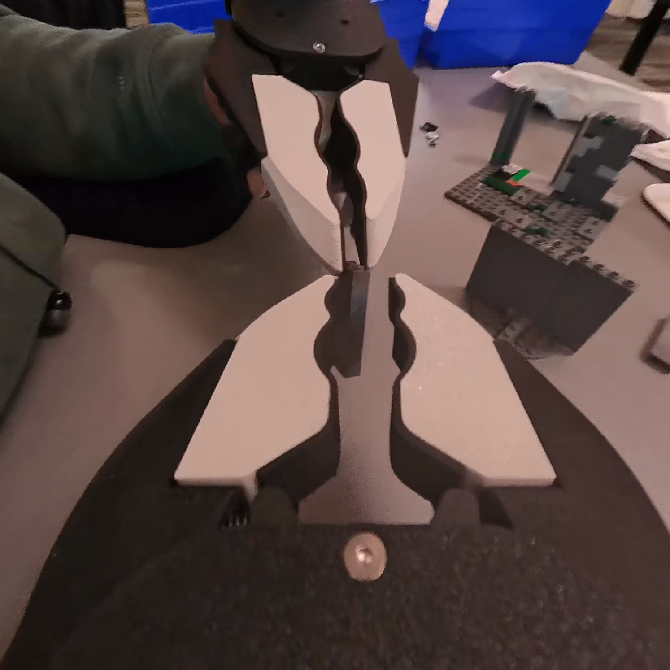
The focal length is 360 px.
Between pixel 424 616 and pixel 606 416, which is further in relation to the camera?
pixel 606 416

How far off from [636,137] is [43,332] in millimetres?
440

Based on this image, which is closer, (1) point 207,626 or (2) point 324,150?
(1) point 207,626

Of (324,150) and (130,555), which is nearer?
(130,555)

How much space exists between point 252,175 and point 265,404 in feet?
0.426

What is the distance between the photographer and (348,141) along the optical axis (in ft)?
0.519

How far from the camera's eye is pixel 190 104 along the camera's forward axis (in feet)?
0.768

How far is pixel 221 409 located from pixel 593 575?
0.226ft

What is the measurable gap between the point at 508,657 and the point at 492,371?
0.052m

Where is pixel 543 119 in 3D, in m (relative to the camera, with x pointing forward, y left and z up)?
(0.424, -0.272, 0.282)

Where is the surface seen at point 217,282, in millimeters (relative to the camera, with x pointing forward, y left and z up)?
(260, 81, 39)

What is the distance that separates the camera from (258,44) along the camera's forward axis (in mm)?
151

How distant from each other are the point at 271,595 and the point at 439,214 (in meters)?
0.311

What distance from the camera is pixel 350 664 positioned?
0.044 m

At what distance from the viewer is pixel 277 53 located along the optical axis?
0.152 metres

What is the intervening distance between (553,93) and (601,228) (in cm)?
24.0

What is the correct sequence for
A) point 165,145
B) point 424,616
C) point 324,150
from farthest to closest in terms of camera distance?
1. point 165,145
2. point 324,150
3. point 424,616

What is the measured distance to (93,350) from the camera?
22.9 centimetres

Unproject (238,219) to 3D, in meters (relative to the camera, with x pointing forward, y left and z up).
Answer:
(0.301, 0.079, 0.098)

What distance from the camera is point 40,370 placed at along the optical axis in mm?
222

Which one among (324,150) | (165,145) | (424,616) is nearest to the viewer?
(424,616)

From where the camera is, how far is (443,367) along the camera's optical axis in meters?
0.086

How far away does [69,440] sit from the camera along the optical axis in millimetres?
199
